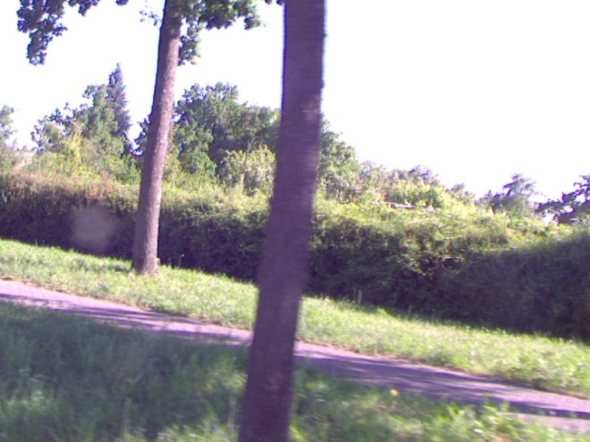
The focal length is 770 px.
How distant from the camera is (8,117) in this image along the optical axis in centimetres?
4426

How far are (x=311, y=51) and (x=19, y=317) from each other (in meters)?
4.47

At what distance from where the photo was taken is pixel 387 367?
8237mm

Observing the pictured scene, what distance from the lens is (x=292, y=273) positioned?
150 inches

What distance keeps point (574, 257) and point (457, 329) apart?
3247 millimetres

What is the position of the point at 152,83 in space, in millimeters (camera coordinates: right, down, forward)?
(-2488, -2303, 13185)

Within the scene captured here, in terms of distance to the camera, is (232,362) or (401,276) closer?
(232,362)

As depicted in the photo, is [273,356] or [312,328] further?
[312,328]

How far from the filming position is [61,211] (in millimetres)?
21536

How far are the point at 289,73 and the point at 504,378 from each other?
18.7 feet

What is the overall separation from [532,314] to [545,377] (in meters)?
5.60

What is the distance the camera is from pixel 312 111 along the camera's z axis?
383 cm

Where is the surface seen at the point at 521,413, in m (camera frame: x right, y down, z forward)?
(1.89, 1.58, 6.84)

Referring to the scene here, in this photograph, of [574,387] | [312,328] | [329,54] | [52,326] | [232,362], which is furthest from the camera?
[312,328]

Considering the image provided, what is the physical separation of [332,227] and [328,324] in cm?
696

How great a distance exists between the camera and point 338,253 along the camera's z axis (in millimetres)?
16776

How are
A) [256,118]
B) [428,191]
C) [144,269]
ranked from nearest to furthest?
[144,269] < [428,191] < [256,118]

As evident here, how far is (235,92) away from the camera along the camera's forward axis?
78.5 metres

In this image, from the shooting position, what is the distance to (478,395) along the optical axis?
7385 millimetres

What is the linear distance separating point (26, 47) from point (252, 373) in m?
10.5

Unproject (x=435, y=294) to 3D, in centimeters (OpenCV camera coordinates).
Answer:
(264, 138, 1536)

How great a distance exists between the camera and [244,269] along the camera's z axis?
17.8m
